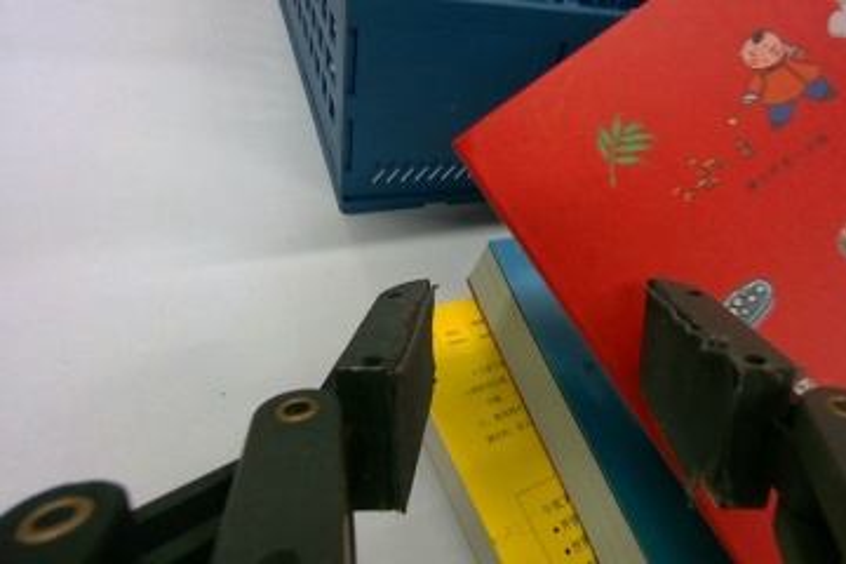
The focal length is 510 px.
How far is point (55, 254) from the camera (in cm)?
18.0
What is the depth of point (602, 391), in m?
0.158
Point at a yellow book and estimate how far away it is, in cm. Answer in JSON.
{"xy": [513, 508], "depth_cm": 14.5}
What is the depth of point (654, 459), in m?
0.148
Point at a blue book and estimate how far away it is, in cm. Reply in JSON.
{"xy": [642, 522], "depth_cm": 13.5}
